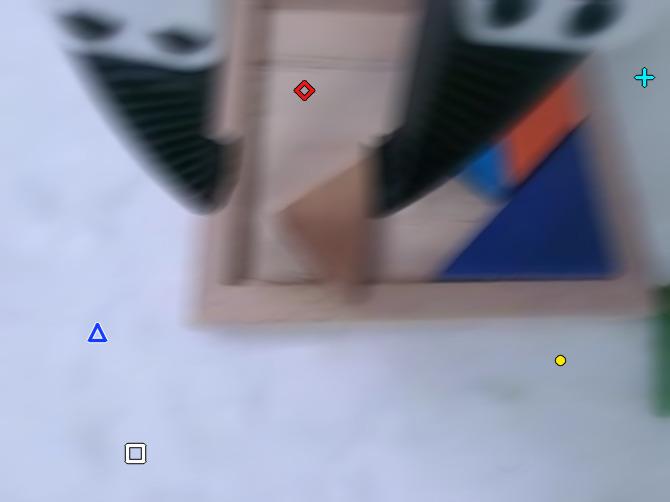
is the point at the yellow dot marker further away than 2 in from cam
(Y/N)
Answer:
Y
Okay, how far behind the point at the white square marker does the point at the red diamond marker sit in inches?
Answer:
about 1.6 in
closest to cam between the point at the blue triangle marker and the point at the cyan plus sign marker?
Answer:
the point at the blue triangle marker
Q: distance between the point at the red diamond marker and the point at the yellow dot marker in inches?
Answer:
about 4.2 in
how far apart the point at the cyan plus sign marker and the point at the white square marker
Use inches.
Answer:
about 7.4 in
